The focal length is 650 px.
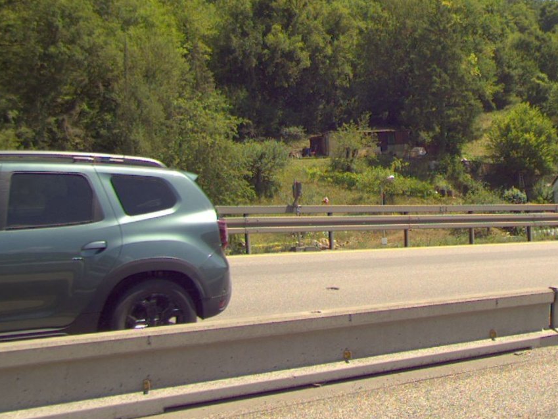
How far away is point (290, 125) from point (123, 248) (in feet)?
227

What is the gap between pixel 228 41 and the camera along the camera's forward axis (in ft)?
249

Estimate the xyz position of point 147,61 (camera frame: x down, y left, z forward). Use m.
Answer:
(-11.34, 10.36, 52.23)

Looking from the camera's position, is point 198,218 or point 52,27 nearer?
point 198,218

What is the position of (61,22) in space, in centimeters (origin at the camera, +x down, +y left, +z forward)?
(-1411, 1691, 5191)

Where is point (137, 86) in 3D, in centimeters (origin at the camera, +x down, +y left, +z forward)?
(-872, 1027, 4836)

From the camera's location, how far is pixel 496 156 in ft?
223

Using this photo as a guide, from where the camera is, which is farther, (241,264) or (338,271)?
(338,271)

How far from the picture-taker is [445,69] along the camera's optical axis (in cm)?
6946

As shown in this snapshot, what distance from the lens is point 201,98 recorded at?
4715 cm

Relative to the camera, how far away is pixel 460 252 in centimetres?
1236

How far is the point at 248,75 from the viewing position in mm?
76806

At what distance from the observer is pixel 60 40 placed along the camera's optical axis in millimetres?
51101

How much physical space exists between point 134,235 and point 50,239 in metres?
0.60

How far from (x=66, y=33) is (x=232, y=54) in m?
28.6

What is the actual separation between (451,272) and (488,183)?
61.0 m

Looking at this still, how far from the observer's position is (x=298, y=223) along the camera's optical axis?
5848 millimetres

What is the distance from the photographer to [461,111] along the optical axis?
242 ft

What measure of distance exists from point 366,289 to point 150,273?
12.7ft

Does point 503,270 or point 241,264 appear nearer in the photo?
point 241,264

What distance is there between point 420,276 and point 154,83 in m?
47.0

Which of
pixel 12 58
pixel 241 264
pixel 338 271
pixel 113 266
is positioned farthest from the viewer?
pixel 12 58

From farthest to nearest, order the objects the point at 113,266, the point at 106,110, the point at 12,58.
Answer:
the point at 106,110, the point at 12,58, the point at 113,266
